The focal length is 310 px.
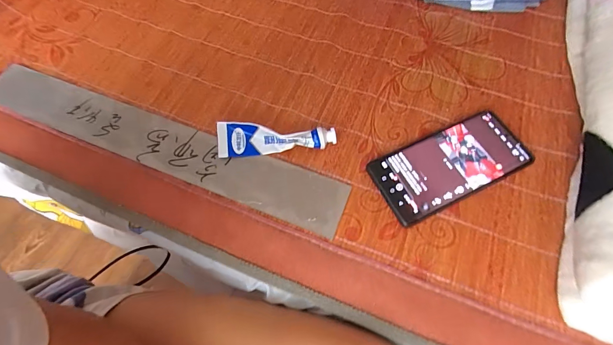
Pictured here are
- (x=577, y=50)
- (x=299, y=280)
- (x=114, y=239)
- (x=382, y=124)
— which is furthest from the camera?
(x=114, y=239)

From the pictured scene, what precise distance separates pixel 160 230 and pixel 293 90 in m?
0.213

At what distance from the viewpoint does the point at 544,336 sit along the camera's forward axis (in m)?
0.258

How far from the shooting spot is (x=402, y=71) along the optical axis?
0.393 meters

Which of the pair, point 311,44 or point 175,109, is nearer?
point 175,109

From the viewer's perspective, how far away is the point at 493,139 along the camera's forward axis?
0.335 m

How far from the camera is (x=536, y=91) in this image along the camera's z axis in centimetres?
38.0

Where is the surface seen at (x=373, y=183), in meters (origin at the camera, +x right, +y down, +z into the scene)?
(0.070, 0.011, 0.323)

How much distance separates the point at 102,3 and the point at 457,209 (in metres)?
0.545

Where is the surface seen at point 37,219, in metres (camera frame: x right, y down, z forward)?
(-0.704, 0.123, 0.809)

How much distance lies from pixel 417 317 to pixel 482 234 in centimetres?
10.4

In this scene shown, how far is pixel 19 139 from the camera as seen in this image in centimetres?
34.5

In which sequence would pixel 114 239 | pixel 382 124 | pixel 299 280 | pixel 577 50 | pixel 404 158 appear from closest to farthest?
pixel 299 280 < pixel 404 158 < pixel 382 124 < pixel 577 50 < pixel 114 239

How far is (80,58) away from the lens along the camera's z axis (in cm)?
40.5

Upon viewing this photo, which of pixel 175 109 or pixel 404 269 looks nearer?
pixel 404 269

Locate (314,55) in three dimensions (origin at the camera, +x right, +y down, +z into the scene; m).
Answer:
(0.010, -0.152, 0.403)

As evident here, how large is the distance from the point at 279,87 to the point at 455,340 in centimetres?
31.5

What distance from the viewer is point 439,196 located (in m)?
0.304

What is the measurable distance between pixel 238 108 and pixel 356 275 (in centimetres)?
23.0

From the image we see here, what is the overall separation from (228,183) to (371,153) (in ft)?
0.513

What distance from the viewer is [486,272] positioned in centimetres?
28.3

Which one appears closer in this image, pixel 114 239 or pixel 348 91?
pixel 348 91

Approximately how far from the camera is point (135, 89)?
38.3 cm
